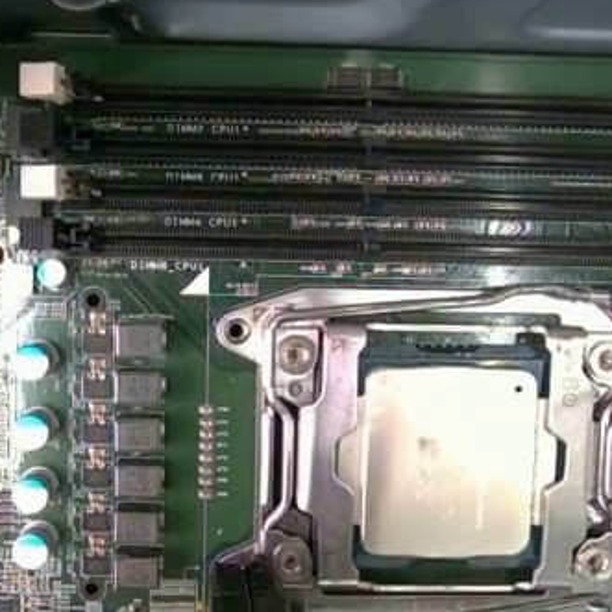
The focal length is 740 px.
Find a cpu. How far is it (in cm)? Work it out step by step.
Location: (450, 453)
Opposite edges: (448, 367), (448, 557)
Size in pixels = 557 - 367 = 190 px
Physical size: about 4.3 cm
Depth = focal length * physical size / size in pixels = 740 * 4.3 / 190 = 16.7 cm
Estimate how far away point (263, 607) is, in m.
0.138
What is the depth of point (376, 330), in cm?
16.5
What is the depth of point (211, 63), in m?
0.163
